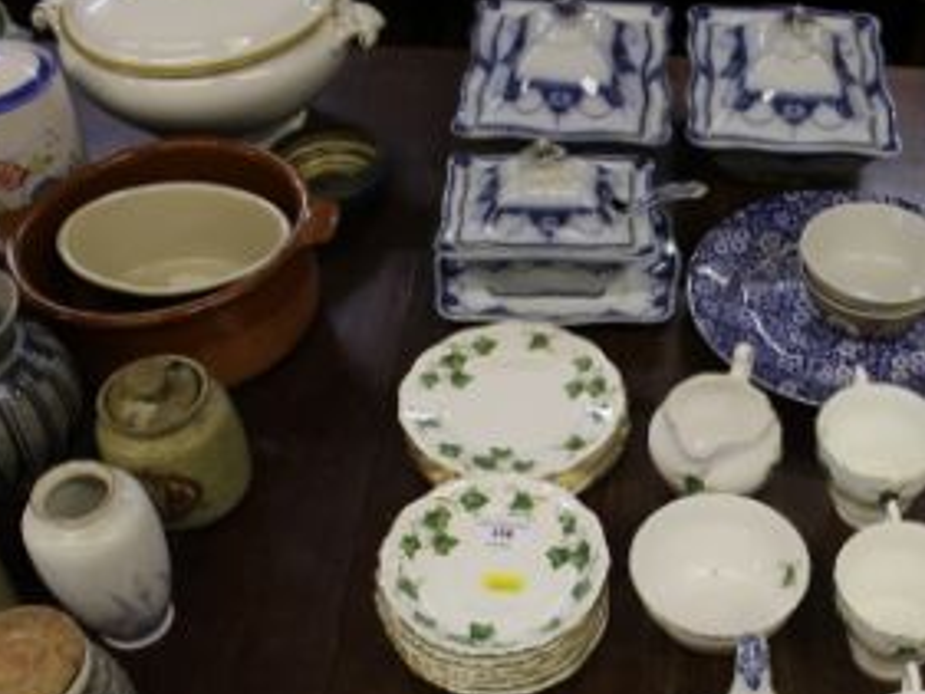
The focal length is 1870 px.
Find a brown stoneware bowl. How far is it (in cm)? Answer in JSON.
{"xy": [179, 323], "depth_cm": 135.4}
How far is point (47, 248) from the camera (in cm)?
140.1
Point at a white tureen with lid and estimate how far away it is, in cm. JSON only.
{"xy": [205, 41], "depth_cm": 149.5}
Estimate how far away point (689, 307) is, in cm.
149.3
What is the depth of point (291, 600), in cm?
130.9
